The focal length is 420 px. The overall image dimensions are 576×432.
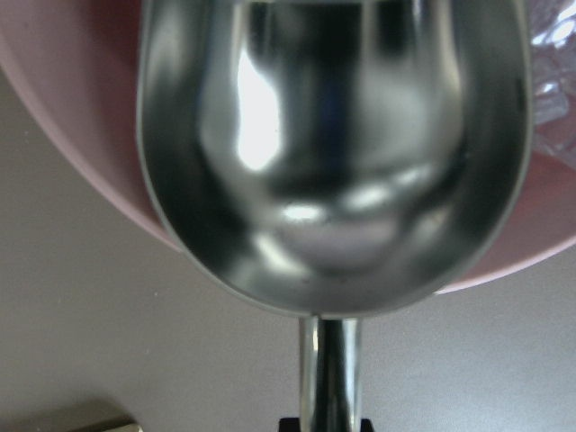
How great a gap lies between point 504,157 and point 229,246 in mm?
86

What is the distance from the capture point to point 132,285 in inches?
8.68

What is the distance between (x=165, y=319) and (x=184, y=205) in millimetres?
134

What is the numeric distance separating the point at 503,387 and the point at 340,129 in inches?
9.78

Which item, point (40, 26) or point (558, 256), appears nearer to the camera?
point (40, 26)

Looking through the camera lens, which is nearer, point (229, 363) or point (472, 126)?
point (472, 126)

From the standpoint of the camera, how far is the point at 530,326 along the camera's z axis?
26.1 centimetres

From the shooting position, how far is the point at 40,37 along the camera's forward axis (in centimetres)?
10.8

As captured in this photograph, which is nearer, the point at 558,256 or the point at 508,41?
the point at 508,41

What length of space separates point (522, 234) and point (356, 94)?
0.067m

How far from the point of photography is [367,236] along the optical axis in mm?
125

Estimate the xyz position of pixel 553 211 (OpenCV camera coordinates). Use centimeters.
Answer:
(8.1, -0.1, 12.8)

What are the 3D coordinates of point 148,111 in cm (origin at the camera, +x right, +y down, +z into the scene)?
(-3.8, -2.8, 11.4)

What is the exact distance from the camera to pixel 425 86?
0.122 meters

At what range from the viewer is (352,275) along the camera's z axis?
121 mm

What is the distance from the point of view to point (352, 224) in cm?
12.4

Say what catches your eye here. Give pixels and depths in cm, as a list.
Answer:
- trough (334, 153): 12.1 cm

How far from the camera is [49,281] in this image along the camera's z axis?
214mm
